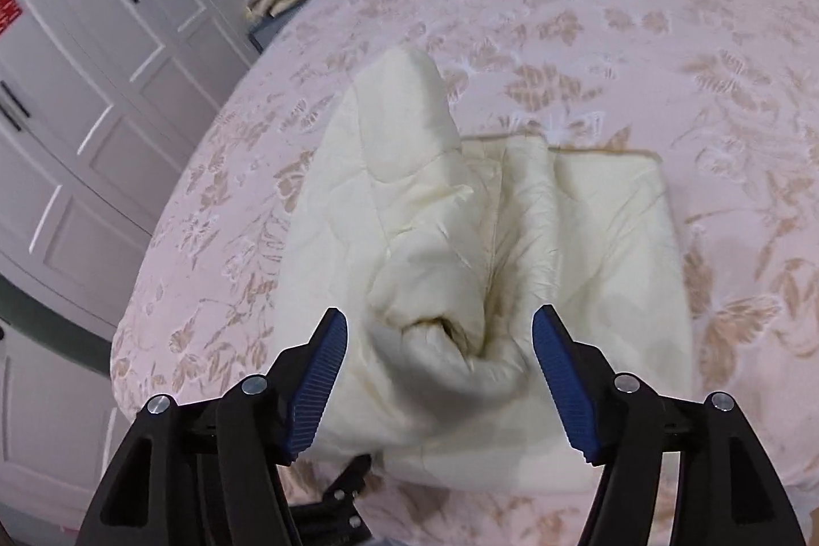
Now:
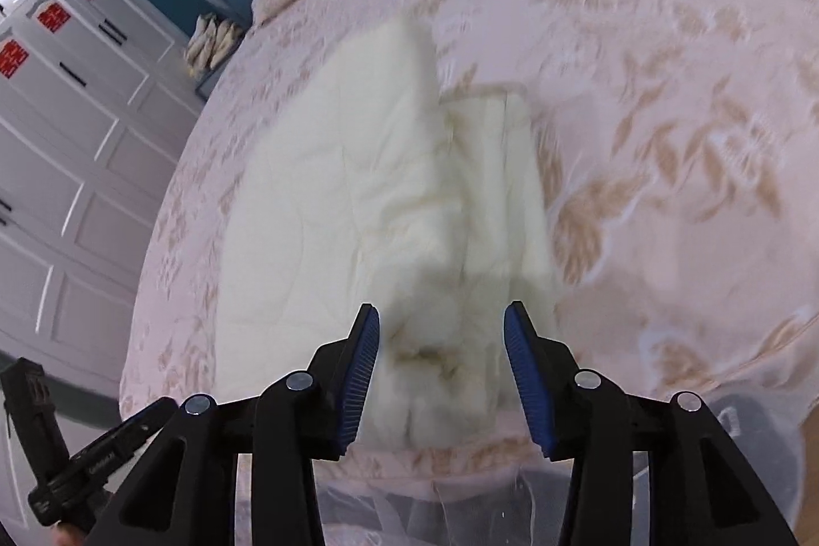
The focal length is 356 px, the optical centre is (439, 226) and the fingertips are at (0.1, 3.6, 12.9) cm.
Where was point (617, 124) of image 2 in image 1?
[760, 248]
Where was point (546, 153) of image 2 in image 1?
[701, 259]
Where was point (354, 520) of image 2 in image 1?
out of view
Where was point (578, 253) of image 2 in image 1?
[717, 368]
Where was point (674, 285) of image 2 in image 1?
[776, 410]
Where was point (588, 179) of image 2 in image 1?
[733, 299]
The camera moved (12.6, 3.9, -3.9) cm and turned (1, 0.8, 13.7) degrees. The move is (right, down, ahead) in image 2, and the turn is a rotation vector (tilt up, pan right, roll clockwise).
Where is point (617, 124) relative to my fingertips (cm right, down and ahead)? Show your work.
Match in image 1: (760, 248)
Lens distortion: too large to triangulate
Depth by eye ≈ 25.2 cm
Right of the camera ≈ 14.3 cm
Down from the camera ≈ -8.3 cm
From the fingertips = (right, down, depth) − fingertips = (14.3, -8.3, 25.2) − (0.1, 3.6, 12.9) = (14.2, -11.9, 12.3) cm
Between the fingers? no
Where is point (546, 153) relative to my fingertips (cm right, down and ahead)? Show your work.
Match in image 1: (701, 259)
Lens distortion: too large to triangulate
Depth by eye ≈ 27.2 cm
Right of the camera ≈ 8.6 cm
Down from the camera ≈ -5.8 cm
From the fingertips = (right, down, depth) − fingertips = (8.6, -5.8, 27.2) − (0.1, 3.6, 12.9) = (8.5, -9.4, 14.3) cm
Between the fingers? no
